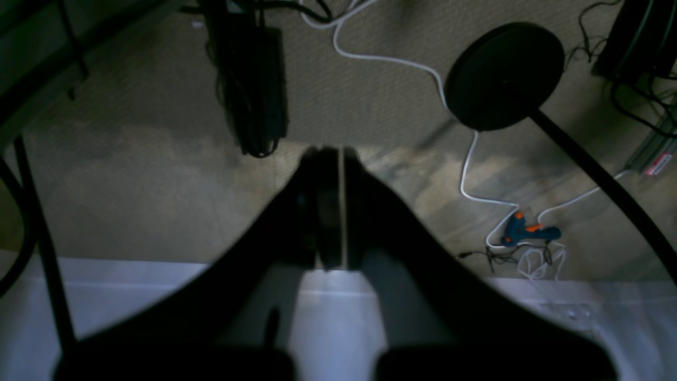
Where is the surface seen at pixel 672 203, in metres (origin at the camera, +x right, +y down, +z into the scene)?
(0.794, 0.031, 0.674)

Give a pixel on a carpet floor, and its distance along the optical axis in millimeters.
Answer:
[131, 186], 544 millimeters

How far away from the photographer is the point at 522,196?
0.66 metres

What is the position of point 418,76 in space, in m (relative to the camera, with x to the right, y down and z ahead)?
(0.130, -0.187, 0.473)

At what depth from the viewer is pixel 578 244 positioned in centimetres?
78.4

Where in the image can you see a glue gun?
(526, 233)

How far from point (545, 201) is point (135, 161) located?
2.823 feet

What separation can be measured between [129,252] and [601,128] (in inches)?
41.01

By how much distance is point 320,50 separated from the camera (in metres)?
0.43

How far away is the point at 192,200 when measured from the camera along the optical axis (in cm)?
58.5

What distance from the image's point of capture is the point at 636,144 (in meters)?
0.59

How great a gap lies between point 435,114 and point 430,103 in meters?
0.03

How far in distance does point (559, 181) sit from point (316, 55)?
23.08 inches

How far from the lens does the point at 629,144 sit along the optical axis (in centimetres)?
58.6

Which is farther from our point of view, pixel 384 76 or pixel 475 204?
pixel 475 204

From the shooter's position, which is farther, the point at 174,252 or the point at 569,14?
the point at 174,252

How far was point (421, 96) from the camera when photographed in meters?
0.50

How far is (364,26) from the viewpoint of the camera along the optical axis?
417 mm
